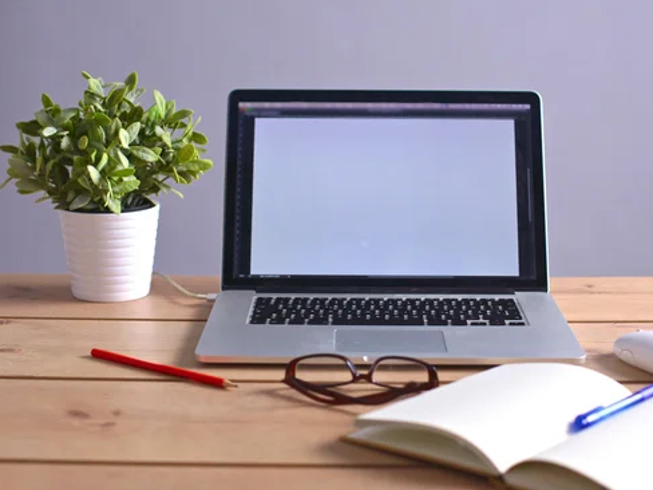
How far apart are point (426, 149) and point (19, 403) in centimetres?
61

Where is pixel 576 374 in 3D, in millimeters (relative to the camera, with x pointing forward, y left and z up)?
(838, -231, -119)

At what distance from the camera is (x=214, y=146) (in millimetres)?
2336

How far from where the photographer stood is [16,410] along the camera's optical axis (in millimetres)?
835

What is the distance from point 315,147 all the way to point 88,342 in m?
0.39

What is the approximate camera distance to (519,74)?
2312 mm

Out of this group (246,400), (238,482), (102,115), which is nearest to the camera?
(238,482)

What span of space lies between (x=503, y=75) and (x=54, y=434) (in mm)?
1778

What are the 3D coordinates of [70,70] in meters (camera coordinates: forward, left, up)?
(2.30, 0.65, 0.44)

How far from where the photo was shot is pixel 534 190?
1.18 metres

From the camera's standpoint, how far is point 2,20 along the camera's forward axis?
2275 millimetres

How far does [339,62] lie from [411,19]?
21 centimetres

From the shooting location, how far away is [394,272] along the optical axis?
3.88 ft

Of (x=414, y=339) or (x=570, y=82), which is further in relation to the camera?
(x=570, y=82)

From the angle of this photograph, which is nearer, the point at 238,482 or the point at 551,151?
the point at 238,482

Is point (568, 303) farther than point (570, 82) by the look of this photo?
No

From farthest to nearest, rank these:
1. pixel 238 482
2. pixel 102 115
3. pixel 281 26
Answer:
pixel 281 26 → pixel 102 115 → pixel 238 482

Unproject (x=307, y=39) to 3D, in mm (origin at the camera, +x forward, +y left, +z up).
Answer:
(2288, 49, 519)

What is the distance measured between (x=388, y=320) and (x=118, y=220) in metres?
0.36

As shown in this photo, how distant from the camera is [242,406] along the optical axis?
852 millimetres

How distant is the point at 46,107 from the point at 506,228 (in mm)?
609

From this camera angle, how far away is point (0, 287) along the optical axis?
4.20ft

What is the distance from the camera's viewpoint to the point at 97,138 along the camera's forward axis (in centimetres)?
112
